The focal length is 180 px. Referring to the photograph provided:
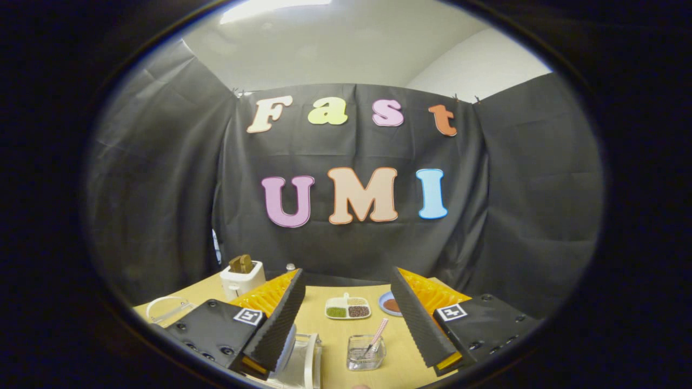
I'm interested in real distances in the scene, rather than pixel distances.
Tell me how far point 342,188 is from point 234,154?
73.8 centimetres

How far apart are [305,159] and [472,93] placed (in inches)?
55.82

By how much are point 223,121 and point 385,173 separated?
1193 mm

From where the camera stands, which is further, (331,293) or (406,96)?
(406,96)

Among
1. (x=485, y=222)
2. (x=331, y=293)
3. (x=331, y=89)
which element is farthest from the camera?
(x=331, y=89)

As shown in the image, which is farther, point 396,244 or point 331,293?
point 396,244

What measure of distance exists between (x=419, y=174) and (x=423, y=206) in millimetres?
208

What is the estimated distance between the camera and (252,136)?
944 millimetres

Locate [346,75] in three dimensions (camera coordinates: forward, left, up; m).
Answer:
(1.692, 0.022, 1.821)

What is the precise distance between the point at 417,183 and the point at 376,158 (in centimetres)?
28.0

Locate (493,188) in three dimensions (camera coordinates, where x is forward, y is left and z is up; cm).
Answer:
(81.3, -88.5, 9.3)

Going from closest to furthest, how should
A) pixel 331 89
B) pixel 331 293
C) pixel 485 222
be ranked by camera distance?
1. pixel 331 293
2. pixel 485 222
3. pixel 331 89

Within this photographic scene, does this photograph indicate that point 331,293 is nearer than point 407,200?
Yes

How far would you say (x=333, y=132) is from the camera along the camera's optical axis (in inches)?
37.72

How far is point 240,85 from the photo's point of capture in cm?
112.2

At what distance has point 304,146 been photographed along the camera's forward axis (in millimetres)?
947

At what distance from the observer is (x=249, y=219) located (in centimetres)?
89.3

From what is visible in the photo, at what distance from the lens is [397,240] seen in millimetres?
893

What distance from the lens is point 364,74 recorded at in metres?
1.717

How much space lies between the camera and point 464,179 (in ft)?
2.936

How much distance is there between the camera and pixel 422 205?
0.909 metres

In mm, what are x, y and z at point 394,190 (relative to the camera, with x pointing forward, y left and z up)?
(923, -245, 68)

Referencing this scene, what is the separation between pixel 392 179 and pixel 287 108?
0.854 metres
